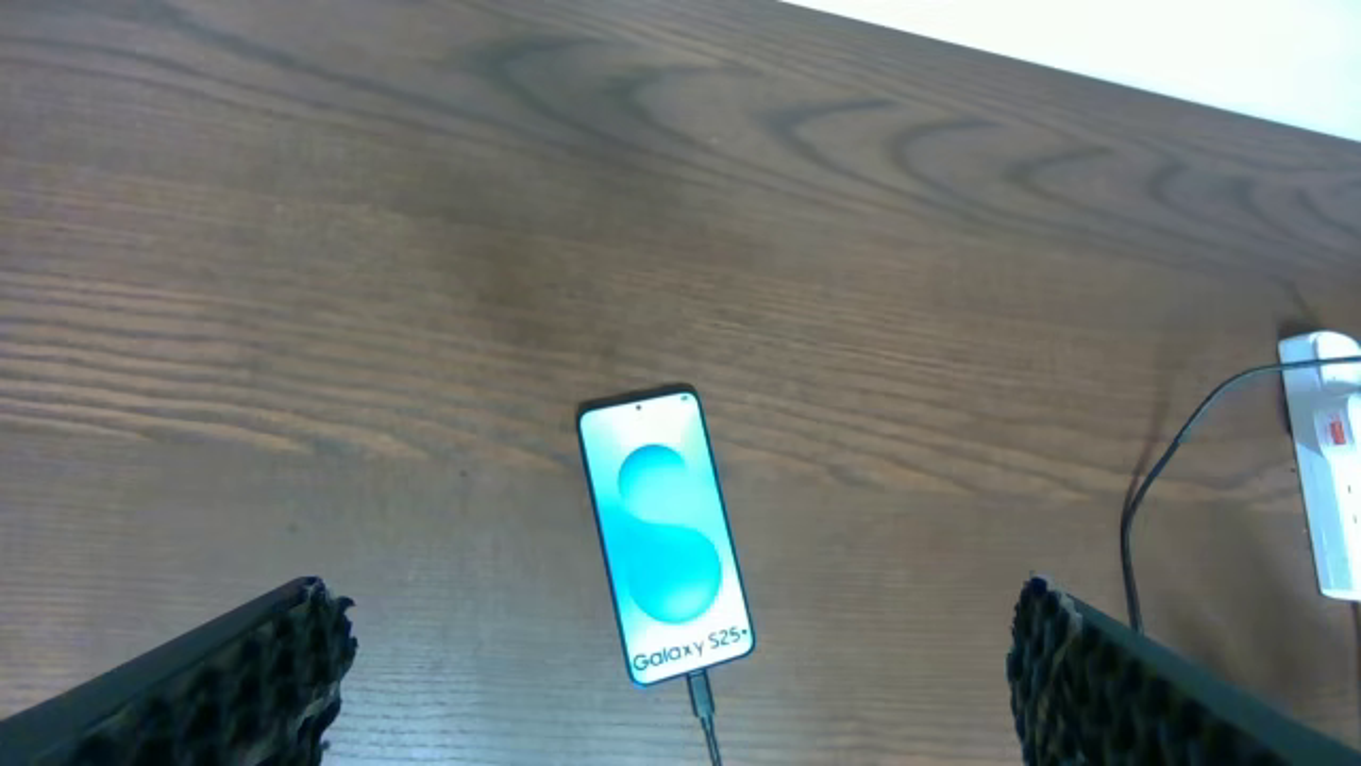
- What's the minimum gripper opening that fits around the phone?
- About 73 mm.
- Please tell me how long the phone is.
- About 162 mm.
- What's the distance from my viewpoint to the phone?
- About 389 mm.
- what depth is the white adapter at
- About 530 mm.
